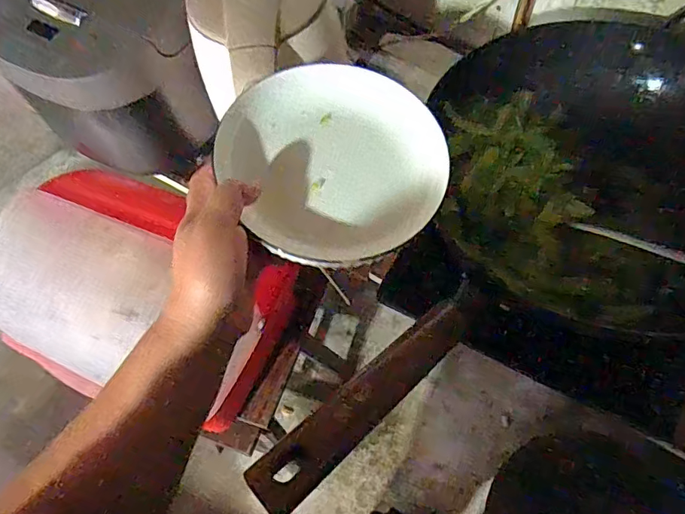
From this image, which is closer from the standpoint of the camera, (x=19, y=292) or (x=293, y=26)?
(x=293, y=26)

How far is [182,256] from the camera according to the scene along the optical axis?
0.313 meters

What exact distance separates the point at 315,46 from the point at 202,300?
272mm

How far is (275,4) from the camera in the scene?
0.433m

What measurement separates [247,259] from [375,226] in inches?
3.86

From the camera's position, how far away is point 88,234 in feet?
2.158

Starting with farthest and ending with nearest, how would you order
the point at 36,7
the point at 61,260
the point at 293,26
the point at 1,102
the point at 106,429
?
the point at 1,102, the point at 61,260, the point at 36,7, the point at 293,26, the point at 106,429

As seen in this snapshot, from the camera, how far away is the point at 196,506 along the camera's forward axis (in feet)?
1.072

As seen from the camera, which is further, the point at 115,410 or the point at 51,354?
the point at 51,354

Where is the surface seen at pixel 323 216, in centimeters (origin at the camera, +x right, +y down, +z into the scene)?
(-1.5, -3.1, 37.1)

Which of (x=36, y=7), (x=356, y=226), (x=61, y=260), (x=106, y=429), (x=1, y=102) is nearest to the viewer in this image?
(x=106, y=429)

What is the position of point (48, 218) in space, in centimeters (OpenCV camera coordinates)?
(-40.1, -5.3, 66.7)

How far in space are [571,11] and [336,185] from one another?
0.430m

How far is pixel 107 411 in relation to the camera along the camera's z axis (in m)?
0.305

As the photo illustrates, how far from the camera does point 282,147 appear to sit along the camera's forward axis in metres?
0.393

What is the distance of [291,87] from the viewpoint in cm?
40.3

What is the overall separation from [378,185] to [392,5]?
43.7 centimetres

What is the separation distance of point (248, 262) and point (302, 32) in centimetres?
22.6

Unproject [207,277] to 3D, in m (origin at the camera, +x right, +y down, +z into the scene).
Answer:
(-0.087, 0.013, 0.317)

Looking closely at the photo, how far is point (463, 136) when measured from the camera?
0.484 meters

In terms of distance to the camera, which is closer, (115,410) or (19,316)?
(115,410)

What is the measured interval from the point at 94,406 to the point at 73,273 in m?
0.397

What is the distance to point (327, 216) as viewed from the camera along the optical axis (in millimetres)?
371
